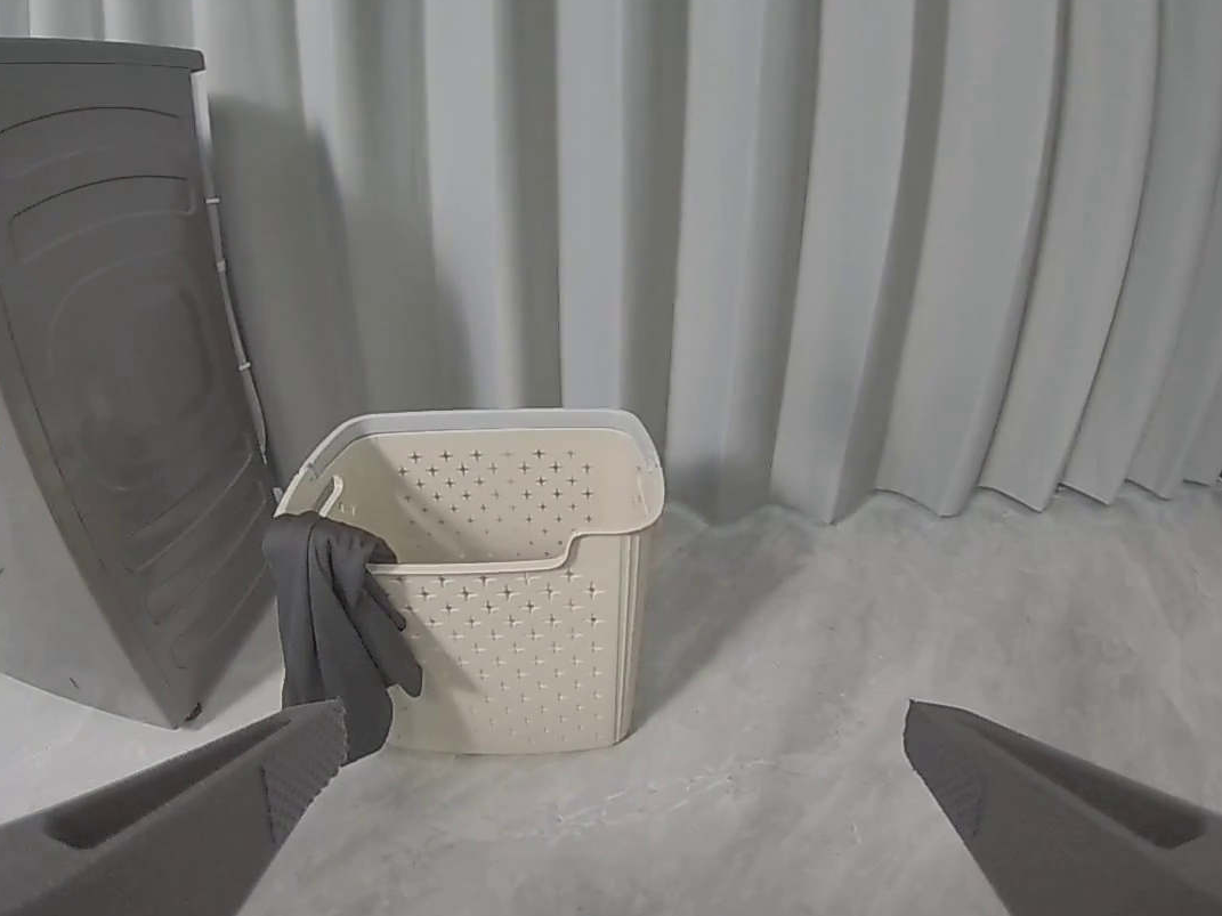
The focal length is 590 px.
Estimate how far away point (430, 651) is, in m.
0.569
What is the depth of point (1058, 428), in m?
0.985
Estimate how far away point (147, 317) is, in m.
0.599
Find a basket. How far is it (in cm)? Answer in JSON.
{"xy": [512, 519], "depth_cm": 78.3}
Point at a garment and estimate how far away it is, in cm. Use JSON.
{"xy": [346, 647], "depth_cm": 48.3}
